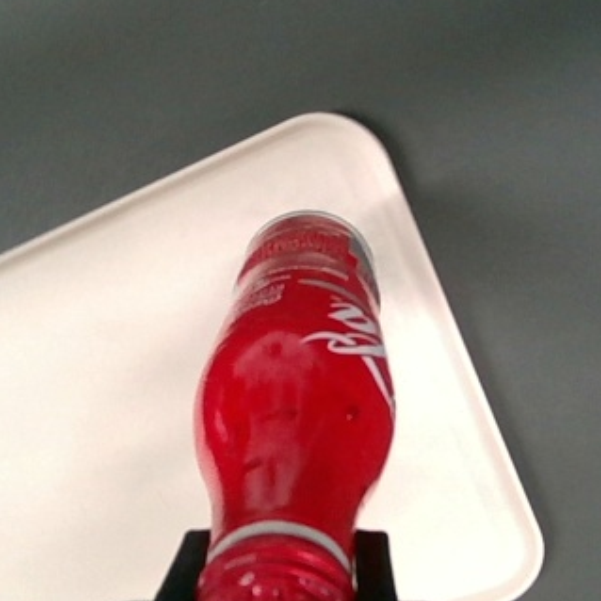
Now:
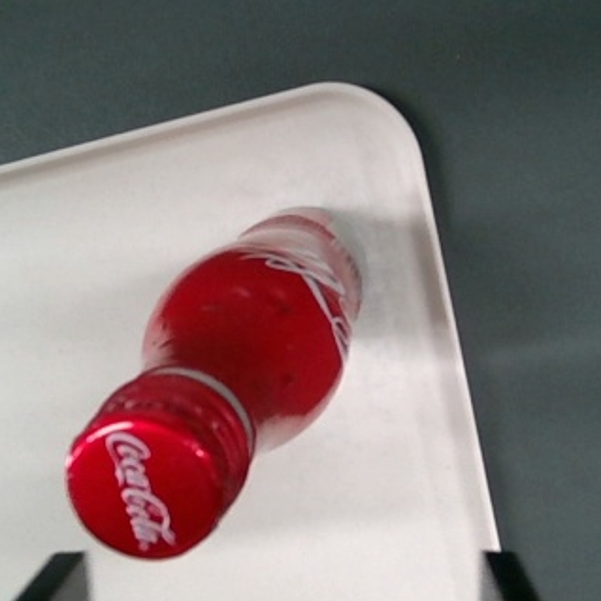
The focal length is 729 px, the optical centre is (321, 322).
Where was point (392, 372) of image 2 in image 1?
[400, 340]
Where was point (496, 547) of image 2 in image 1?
[514, 478]
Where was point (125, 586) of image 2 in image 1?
hidden
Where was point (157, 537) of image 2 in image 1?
moved
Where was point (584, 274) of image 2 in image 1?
[544, 230]
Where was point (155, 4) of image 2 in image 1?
[157, 79]
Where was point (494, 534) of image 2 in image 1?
[510, 465]
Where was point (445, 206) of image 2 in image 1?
[418, 195]
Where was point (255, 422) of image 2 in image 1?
moved
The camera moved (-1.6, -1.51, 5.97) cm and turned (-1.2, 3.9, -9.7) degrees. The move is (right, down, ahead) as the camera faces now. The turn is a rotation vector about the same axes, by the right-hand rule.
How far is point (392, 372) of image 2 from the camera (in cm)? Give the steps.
Same point in image 1: (400, 340)
Lens distortion: small
Corrected for the turn = (400, 340) rotated by (1.2, -3.9, 9.7) degrees = (347, 334)
Disparity in x = 347 - 392 = -45 px
Pixels from centre = 347 - 321 = 26 px
Depth = (focal length * move right - pixels from centre * move ahead) / disparity = (729 * (-1.6) - 26 * 5.97) / (-45) = (-1166.4 - 155.22) / (-45) = -1321.62 / (-45) = 29.4 cm
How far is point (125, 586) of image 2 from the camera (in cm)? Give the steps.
Same point in image 1: hidden, so can't triangulate
Depth by eye ≈ 33.4 cm
